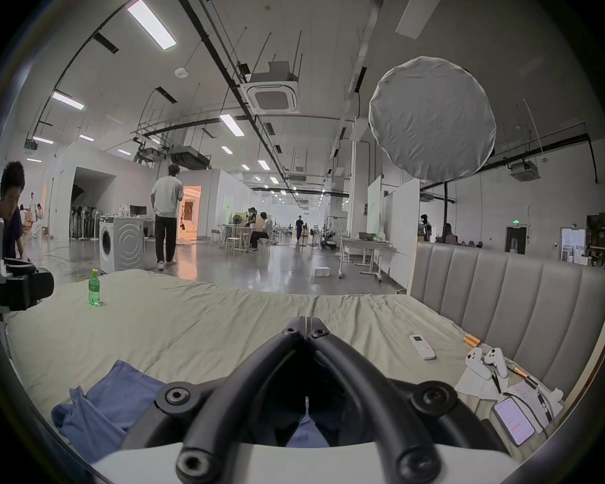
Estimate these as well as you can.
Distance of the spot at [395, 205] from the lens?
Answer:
3325 mm
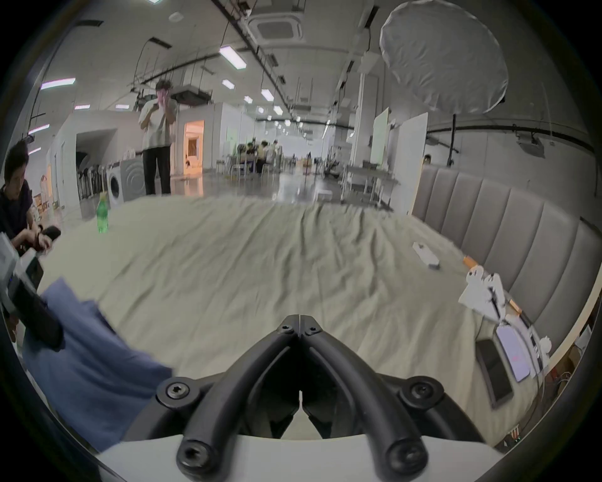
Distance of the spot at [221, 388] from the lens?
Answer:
44 mm
